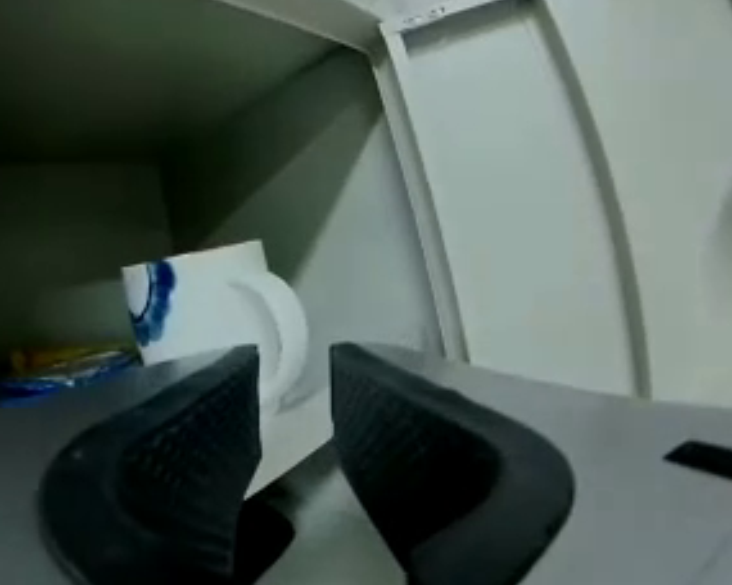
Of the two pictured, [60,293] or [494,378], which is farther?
[60,293]

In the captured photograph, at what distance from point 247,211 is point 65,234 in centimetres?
22.2

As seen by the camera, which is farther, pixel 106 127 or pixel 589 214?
pixel 106 127

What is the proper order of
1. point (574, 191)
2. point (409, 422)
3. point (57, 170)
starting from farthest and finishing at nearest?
point (57, 170) → point (574, 191) → point (409, 422)

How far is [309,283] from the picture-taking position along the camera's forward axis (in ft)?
1.22

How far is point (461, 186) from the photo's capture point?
0.760 ft

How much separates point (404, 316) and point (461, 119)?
0.520ft

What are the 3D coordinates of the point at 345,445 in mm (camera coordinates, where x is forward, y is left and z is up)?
(109, 5, -42)

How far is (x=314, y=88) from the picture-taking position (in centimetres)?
30.2

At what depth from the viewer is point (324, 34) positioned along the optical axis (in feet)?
0.61

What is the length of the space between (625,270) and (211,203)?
1.327 ft

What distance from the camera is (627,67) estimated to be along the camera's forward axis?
184mm

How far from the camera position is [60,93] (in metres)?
0.20

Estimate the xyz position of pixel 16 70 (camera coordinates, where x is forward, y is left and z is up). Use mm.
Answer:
(145, 207, 118)

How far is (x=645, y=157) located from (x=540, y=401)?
0.651 feet

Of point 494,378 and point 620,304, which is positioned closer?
point 494,378

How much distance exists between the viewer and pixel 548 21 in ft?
0.62

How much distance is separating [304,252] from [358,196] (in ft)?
0.28

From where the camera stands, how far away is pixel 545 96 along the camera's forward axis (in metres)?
0.20

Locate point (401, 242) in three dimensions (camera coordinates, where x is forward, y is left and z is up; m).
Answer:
(0.303, -0.028, 0.038)

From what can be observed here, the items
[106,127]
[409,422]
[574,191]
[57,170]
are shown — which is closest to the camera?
[409,422]

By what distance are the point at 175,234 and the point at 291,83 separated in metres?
0.29

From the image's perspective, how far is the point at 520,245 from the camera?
23.1 centimetres
